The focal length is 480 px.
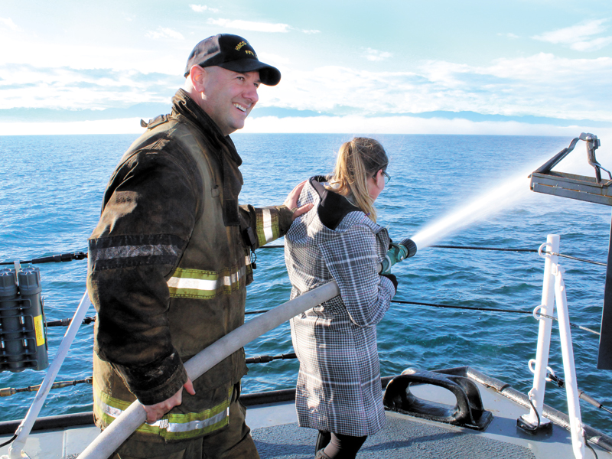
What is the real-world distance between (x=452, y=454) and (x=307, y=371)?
1.50 m

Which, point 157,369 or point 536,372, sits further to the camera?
point 536,372

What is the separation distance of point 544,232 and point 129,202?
26.3 m

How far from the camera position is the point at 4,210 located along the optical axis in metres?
35.0

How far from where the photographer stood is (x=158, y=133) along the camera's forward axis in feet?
5.96

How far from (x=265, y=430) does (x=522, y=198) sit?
4054cm

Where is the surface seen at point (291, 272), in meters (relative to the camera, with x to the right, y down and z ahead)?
(-0.08, 0.26, 2.90)

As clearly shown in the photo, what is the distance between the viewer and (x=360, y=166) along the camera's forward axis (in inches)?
106

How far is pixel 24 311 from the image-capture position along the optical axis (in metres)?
3.31

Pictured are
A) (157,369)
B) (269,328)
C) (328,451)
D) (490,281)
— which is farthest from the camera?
(490,281)

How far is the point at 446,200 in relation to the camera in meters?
33.6

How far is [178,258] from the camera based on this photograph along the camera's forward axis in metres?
1.71

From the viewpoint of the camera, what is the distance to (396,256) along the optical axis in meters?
3.06

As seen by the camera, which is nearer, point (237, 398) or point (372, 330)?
point (237, 398)

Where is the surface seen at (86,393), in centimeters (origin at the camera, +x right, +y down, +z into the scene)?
(-441, 329, 972)

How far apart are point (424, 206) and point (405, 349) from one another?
64.5ft

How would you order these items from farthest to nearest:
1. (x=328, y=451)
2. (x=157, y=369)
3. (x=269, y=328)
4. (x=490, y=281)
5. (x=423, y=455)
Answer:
(x=490, y=281)
(x=423, y=455)
(x=328, y=451)
(x=269, y=328)
(x=157, y=369)

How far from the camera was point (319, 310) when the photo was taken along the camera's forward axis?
269 cm

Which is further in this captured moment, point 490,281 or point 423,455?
point 490,281

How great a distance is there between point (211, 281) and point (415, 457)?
2404 millimetres

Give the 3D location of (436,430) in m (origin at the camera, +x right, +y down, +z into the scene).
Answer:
(1.03, 1.58, 3.81)

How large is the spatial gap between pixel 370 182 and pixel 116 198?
1.53 metres

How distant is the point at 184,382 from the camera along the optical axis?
1.78 m
